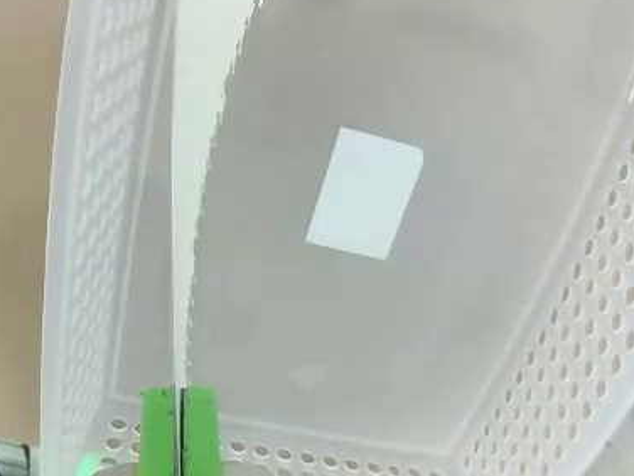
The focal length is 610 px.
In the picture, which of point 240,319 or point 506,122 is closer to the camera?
point 506,122

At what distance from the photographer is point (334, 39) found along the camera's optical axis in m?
0.212

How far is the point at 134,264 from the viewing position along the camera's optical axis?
24.8 centimetres

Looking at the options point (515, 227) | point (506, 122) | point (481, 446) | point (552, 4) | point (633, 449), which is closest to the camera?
point (552, 4)

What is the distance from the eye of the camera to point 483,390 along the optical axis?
0.954ft

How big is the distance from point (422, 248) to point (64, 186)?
15.2 centimetres

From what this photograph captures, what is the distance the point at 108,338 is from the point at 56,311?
3.34 inches

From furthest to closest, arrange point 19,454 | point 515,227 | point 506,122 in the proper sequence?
1. point 19,454
2. point 515,227
3. point 506,122

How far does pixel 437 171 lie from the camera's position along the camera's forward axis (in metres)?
0.240

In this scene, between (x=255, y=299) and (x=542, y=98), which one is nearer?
(x=542, y=98)

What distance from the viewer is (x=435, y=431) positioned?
0.303 metres

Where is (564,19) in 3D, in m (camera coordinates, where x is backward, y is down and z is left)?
(-0.214, -0.084, -0.096)

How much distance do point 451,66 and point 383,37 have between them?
28 mm

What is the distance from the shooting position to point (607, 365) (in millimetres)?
217

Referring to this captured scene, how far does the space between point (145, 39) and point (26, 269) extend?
0.119 meters

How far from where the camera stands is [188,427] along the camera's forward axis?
0.125 meters

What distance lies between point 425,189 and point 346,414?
4.77 inches

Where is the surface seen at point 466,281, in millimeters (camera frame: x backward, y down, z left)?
(-265, 18, -66)

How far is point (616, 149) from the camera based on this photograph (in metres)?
0.232

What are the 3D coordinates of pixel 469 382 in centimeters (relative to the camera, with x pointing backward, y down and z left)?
(-29.1, 6.9, -7.6)

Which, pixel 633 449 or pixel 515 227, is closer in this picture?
pixel 515 227

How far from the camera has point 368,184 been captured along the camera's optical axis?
240 millimetres

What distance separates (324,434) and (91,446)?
116mm
